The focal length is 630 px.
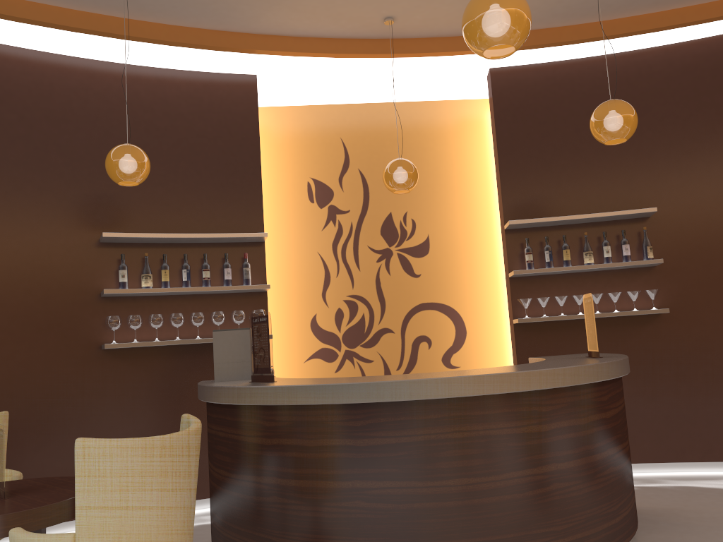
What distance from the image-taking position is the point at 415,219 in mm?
6501

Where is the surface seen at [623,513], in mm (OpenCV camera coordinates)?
(1464, 1353, 3494)

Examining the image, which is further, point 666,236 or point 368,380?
point 666,236

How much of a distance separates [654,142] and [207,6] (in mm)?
4030

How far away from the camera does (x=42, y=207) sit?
16.1ft

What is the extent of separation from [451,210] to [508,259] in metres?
1.04

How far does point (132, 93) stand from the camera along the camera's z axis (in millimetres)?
5363

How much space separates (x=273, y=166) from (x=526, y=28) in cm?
414

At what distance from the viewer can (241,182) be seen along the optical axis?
559cm

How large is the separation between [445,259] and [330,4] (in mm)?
2722

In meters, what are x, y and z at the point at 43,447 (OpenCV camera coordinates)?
(-2.39, 1.32, 4.70)

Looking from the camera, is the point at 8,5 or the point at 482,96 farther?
the point at 482,96

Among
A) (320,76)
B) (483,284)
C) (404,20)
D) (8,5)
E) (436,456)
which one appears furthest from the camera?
(483,284)

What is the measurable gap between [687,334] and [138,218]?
15.8 ft

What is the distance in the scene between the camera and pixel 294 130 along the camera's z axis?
21.4 feet

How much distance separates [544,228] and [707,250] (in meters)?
1.38

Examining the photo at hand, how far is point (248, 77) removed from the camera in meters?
5.73

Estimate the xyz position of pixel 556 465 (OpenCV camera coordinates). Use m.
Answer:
(0.99, 0.99, 3.18)

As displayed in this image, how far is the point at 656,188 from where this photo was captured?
18.4 ft

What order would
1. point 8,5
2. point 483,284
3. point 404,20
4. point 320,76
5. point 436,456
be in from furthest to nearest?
point 483,284
point 320,76
point 404,20
point 8,5
point 436,456

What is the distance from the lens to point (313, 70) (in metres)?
5.92

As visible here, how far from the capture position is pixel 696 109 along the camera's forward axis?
18.3ft

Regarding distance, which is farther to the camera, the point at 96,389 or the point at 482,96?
the point at 482,96
